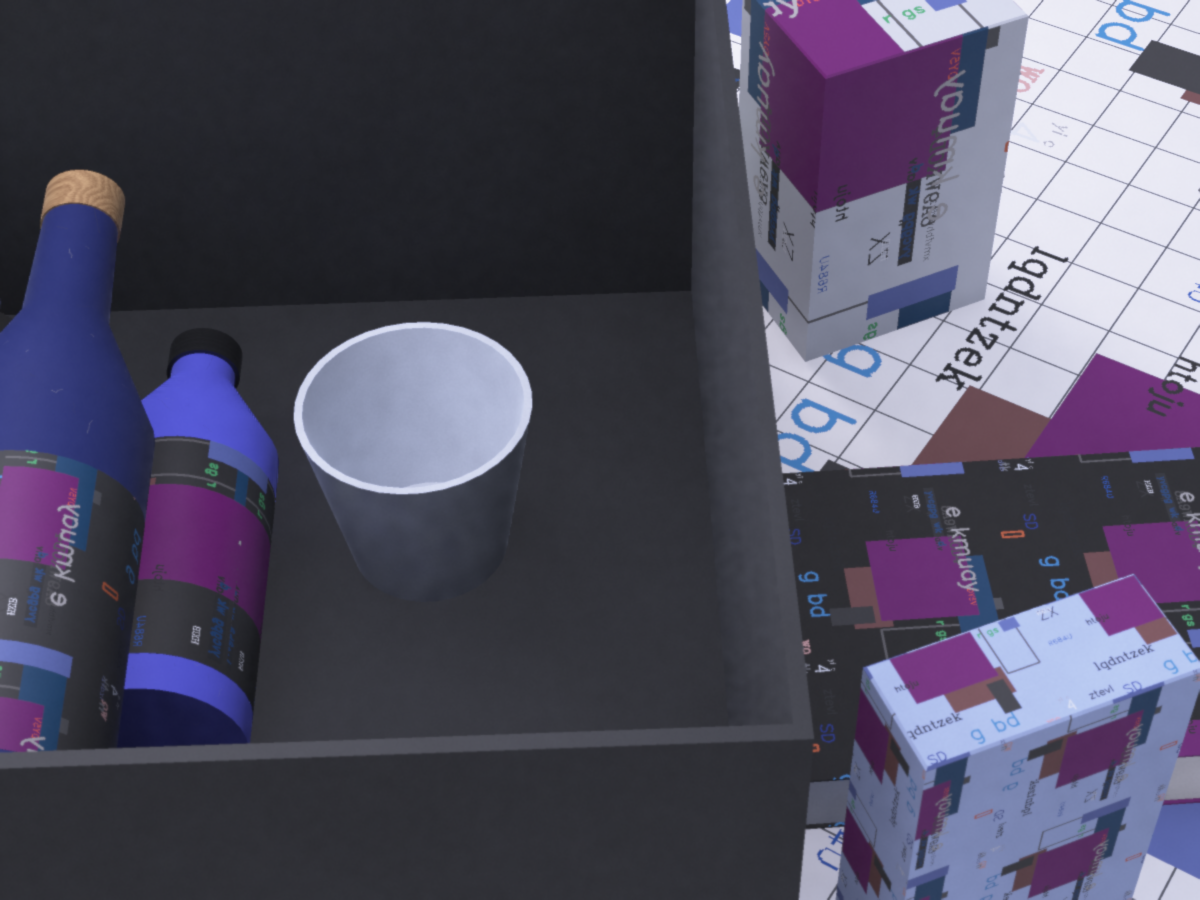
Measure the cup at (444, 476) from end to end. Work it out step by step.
Actual size ≈ 10.6 cm
Opposite edges: (376, 329), (490, 575)
Size in the image = sqrt((490 - 376)^2 + (575 - 329)^2) = 271 px
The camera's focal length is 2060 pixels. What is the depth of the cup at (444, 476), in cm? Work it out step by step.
Depth = focal length * actual size / size in the image = 2060 * 10.6 / 271 = 80.6 cm
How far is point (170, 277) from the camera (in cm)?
91.8
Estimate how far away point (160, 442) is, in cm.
78.1
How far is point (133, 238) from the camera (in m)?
0.901
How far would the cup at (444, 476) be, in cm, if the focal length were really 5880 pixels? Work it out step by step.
Depth = focal length * actual size / size in the image = 5880 * 10.6 / 271 = 230.0 cm
